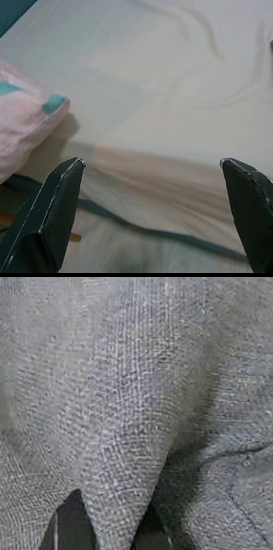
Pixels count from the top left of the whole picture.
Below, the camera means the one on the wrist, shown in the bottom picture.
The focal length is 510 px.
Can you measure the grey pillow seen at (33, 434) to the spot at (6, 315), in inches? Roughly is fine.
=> Just about 2 inches.
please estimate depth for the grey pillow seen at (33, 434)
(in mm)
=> Somewhere near 117 millimeters.
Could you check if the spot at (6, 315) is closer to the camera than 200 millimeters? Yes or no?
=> yes
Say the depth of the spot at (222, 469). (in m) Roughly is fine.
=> 0.10 meters, roughly.
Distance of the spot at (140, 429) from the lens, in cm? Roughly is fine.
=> 10 centimeters, roughly.
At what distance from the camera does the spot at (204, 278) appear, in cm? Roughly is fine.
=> 12 centimeters or so.
